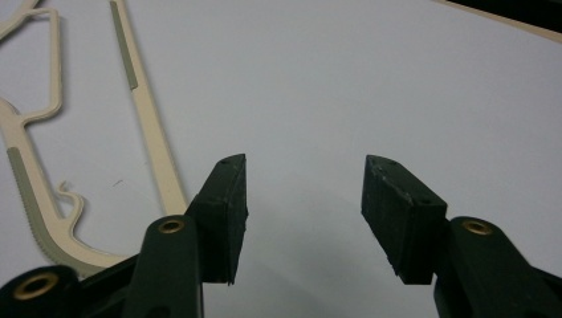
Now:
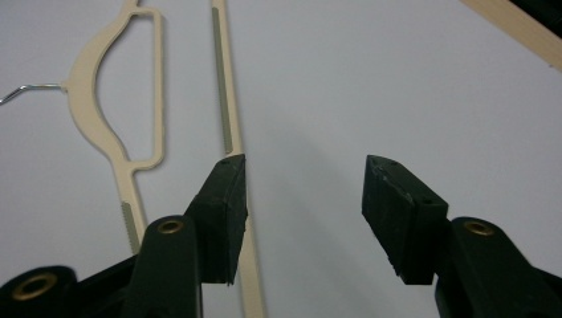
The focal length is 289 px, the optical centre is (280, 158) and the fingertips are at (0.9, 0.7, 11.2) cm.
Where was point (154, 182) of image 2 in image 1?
[50, 127]
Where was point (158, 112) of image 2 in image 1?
[55, 76]
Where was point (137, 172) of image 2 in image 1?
[29, 124]
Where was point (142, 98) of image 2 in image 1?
[37, 70]
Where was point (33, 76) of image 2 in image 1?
out of view
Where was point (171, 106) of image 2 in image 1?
[70, 71]
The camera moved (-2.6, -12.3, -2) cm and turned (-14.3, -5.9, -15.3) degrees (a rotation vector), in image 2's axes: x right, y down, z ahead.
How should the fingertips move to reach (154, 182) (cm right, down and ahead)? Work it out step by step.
Same point in image 1: (50, 127)
Lens distortion: small
With the camera's turn undone = (50, 127) rotated by (14.3, 5.9, 15.3) degrees = (104, -2)
Parallax in y = -2 - 182 = -184 px
Pixels from centre = -2 - 158 = -160 px
Depth = (focal length × move down - pixels from centre × move ahead) / parallax = (289 × (-12.3) - (-160) × (-2)) / (-184) = (-3554.7 - 320) / (-184) = -3874.7 / (-184) = 21.1 cm
Right of the camera = (x - centre x) × depth / focal length = (154 - 280) × 21.1 / 289 = -9.2 cm
Down from the camera = (y - centre y) × depth / focal length = (182 - 158) × 21.1 / 289 = 1.8 cm
From the fingertips = (right, down, depth) - fingertips = (-9.2, 1.8, 21.1) - (0.9, 0.7, 11.2) = (-10.1, 1.1, 9.9) cm
Would the fingertips close on that exact spot? no
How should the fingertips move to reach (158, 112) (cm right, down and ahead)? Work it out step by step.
Same point in image 1: (55, 76)
Lens distortion: small
With the camera's turn undone = (55, 76) rotated by (14.3, 5.9, 15.3) degrees = (114, -59)
Parallax in y = -59 - 112 = -171 px
Pixels from centre = -59 - 158 = -217 px
Depth = (focal length × move down - pixels from centre × move ahead) / parallax = (289 × (-12.3) - (-217) × (-2)) / (-171) = (-3554.7 - 434) / (-171) = -3988.7 / (-171) = 23.3 cm
Right of the camera = (x - centre x) × depth / focal length = (158 - 280) × 23.3 / 289 = -9.8 cm
Down from the camera = (y - centre y) × depth / focal length = (112 - 158) × 23.3 / 289 = -3.7 cm
From the fingertips = (right, down, depth) - fingertips = (-9.8, -3.7, 23.3) - (0.9, 0.7, 11.2) = (-10.7, -4.4, 12.1) cm
Would the fingertips close on that exact spot? no
